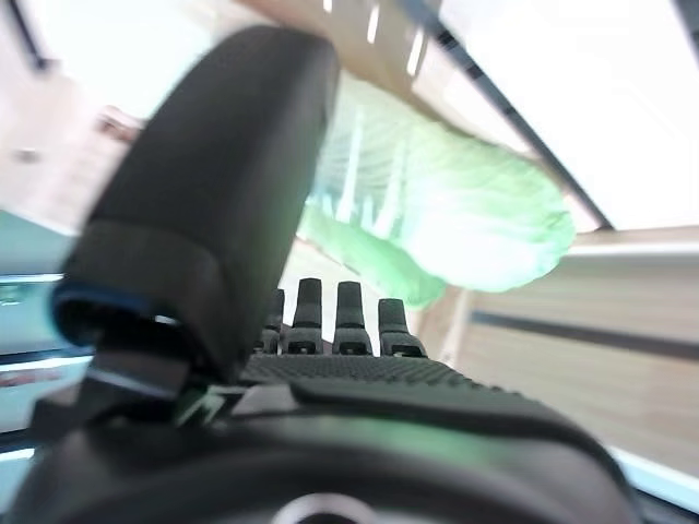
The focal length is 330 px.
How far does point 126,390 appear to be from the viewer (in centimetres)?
5.0

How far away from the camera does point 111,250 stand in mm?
50

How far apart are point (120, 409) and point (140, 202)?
0.106 feet

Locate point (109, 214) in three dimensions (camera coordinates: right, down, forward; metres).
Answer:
(-0.034, -0.008, 0.053)

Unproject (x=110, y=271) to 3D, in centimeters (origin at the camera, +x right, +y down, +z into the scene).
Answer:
(-3.1, 0.1, 4.9)

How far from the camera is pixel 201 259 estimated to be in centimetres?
5.2

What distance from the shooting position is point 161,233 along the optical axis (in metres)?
0.05

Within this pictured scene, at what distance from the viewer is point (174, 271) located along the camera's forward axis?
5.0 cm

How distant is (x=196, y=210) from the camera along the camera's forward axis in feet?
0.18

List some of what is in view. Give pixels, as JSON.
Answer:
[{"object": "pale green cabbage", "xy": [437, 209]}]

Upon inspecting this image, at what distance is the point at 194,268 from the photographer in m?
0.05

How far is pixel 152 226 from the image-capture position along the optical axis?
52mm
